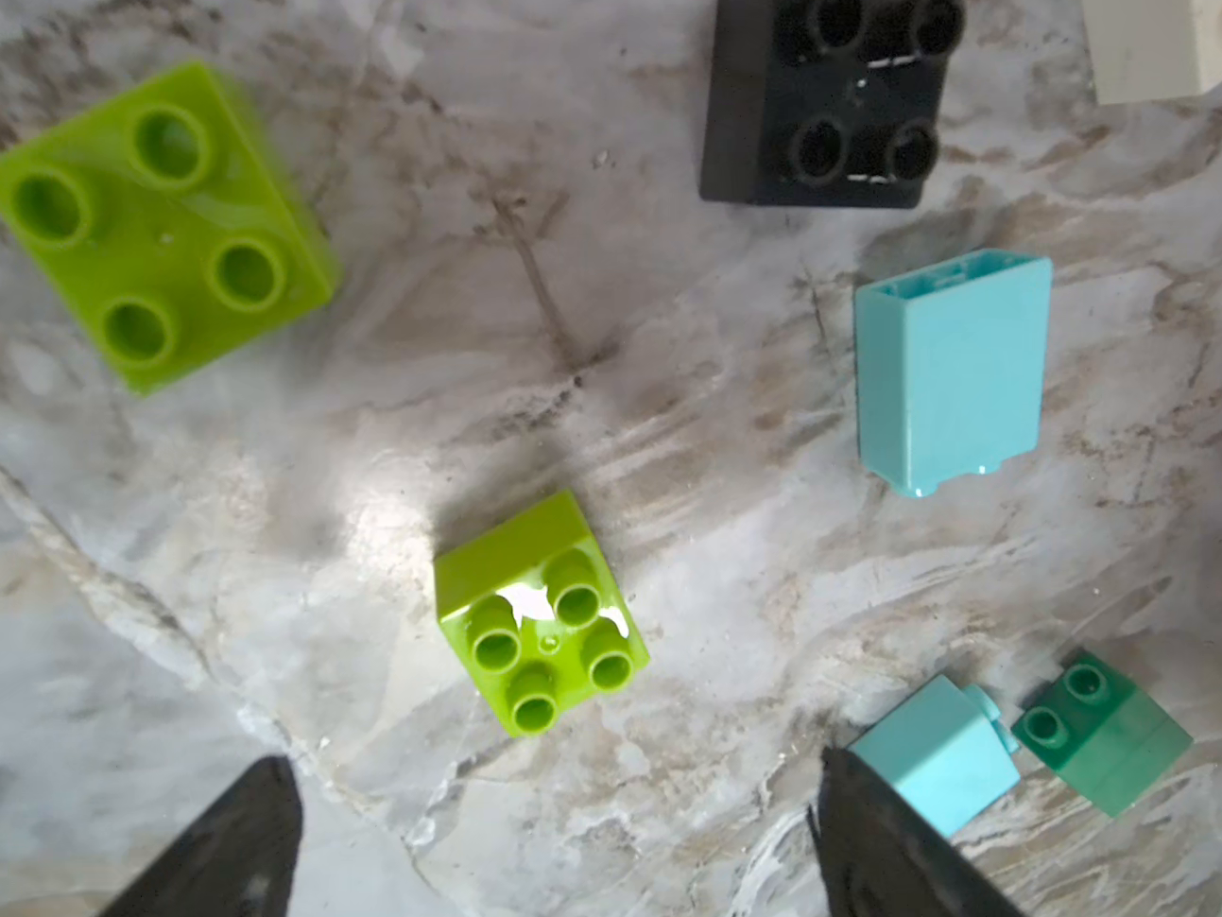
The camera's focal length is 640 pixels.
Prompt: distance camera the small lime lego brick at (147, 198)
Give it in centimeters.
Response: 8.2 centimetres

Prompt: Confirm or deny: the small lime lego brick at (147, 198) is wider than 1 centimetre. Reply YES or NO.
Response: YES

Prompt: Depth of the green brick at (1099, 730) from the viewer in centimeters?
Response: 17.4 centimetres

